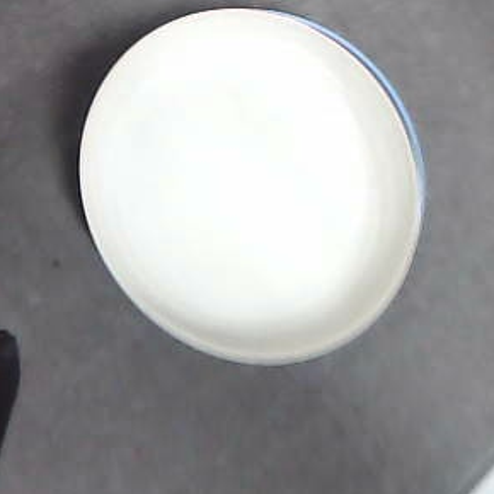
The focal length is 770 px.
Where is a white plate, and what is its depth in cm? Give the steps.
Position in the image: (251, 166)
Edge pixels: (252, 9), (252, 361)
Size in the image = 361 - 9 = 352 px
Actual size ≈ 20.1 cm
Distance from the camera = focal length · actual size / size in the image = 770 · 20.1 / 352 = 44.0 cm
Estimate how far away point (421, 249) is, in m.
0.493
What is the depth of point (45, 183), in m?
0.421
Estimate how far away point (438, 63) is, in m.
0.524
